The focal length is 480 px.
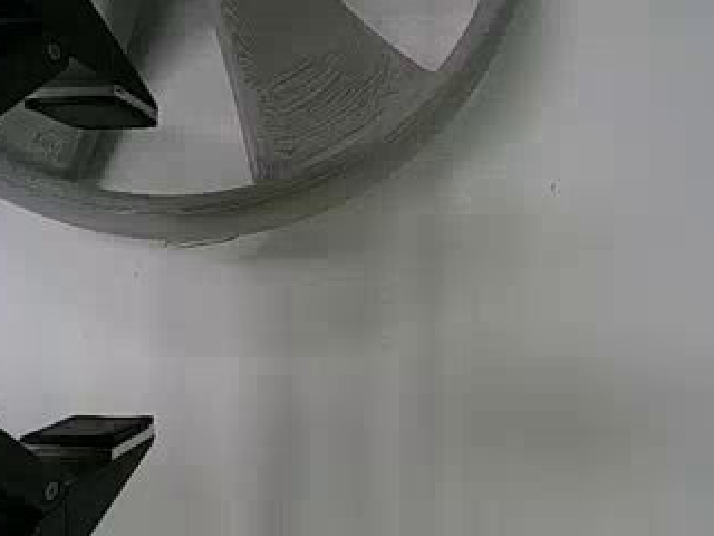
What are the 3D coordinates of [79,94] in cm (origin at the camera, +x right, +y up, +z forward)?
(-7.1, 4.5, 12.6)

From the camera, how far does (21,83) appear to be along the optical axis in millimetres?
94

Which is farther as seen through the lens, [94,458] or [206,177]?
[206,177]

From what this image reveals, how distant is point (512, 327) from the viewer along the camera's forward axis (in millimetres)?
229

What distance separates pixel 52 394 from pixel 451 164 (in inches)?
8.51

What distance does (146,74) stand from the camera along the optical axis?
0.751 ft

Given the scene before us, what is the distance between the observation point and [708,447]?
226mm

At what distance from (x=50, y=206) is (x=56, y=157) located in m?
0.037

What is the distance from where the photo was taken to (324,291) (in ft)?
0.750

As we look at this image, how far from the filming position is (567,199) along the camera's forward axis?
232mm

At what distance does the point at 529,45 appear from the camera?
0.238 meters

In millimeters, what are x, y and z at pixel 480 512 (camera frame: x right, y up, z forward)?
(59, -117, 226)

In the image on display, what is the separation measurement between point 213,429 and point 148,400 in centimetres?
3.3

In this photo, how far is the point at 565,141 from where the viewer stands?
23.4 cm

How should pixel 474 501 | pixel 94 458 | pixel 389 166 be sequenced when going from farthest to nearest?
pixel 474 501 > pixel 389 166 > pixel 94 458

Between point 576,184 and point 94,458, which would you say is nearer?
point 94,458

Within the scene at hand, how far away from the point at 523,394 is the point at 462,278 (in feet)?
0.206

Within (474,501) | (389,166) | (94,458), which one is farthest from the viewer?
(474,501)

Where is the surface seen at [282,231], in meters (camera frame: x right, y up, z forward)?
(-0.035, 0.017, 0.230)

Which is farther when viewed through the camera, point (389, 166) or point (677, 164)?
point (677, 164)

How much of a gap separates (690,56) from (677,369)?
0.158 meters

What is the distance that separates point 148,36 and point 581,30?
212mm

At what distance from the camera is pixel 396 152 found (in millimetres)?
193
